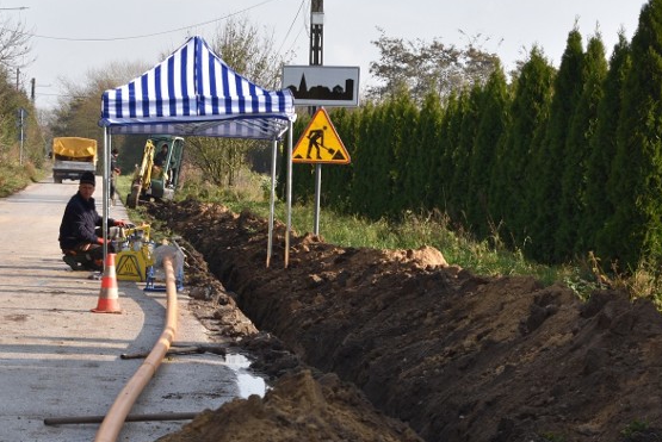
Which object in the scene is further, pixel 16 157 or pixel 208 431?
pixel 16 157

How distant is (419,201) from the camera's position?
2823 cm

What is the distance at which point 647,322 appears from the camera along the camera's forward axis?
850 centimetres

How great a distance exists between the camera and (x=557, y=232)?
17.4 m

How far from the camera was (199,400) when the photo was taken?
8.96 m

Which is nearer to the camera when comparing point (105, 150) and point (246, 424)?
point (246, 424)

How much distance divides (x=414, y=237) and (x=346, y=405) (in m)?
14.9

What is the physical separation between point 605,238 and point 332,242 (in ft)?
26.9

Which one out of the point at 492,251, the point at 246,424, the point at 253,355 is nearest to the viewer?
the point at 246,424

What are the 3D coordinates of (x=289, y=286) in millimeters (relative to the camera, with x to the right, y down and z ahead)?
(-538, 845, 16090)

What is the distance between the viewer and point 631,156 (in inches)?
572

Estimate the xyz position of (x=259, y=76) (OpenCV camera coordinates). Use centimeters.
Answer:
(-293, -590, 5129)

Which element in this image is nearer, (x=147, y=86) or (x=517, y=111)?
(x=147, y=86)

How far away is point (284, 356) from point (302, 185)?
30946 millimetres

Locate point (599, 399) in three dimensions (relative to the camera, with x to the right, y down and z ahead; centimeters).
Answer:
(166, 111, 774)

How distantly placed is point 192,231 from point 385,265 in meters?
14.8

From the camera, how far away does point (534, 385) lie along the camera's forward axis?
8.41 meters

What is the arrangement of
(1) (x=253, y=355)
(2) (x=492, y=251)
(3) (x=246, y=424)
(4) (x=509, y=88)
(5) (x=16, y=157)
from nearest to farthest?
(3) (x=246, y=424), (1) (x=253, y=355), (2) (x=492, y=251), (4) (x=509, y=88), (5) (x=16, y=157)

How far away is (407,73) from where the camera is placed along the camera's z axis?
68.4 metres

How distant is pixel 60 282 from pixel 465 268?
5.65 m

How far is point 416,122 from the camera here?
29877mm

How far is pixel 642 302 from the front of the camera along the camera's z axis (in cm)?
887

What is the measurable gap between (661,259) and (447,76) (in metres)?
54.0
